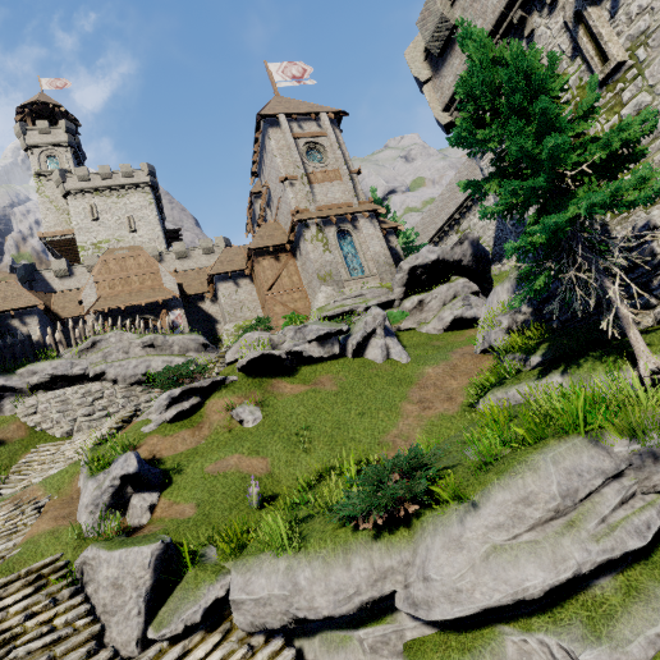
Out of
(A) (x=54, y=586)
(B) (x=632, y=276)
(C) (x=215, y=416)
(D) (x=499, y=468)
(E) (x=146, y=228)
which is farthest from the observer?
(E) (x=146, y=228)

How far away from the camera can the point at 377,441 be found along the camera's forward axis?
1269 centimetres

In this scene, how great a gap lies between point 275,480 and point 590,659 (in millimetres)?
8764

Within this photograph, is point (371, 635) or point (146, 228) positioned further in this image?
point (146, 228)

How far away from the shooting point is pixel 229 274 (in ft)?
107

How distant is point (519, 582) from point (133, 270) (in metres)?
32.5

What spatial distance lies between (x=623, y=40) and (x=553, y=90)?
10.3 ft

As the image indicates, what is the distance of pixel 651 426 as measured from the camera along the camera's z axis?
217 inches

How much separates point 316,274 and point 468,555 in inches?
947

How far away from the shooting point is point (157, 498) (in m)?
11.4

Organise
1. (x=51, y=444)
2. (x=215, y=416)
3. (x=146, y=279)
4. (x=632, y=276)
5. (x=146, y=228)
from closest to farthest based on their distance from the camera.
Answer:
1. (x=632, y=276)
2. (x=215, y=416)
3. (x=51, y=444)
4. (x=146, y=279)
5. (x=146, y=228)

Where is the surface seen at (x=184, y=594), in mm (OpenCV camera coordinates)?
(-2834, 5179, 7886)

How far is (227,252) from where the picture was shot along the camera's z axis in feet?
115

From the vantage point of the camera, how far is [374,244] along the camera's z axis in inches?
1182

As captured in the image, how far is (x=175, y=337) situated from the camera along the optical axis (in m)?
23.0

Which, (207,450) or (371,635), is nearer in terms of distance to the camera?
(371,635)

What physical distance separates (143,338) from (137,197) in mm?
40547

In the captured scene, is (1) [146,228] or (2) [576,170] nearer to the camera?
(2) [576,170]

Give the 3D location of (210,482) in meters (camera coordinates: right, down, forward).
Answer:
(-3.41, 4.40, 11.67)

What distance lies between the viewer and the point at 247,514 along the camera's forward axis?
34.3 ft

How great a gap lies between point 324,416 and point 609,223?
11.0m

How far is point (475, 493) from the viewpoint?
19.7 feet

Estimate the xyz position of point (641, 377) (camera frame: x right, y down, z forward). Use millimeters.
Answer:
(7062, 1097, 8988)
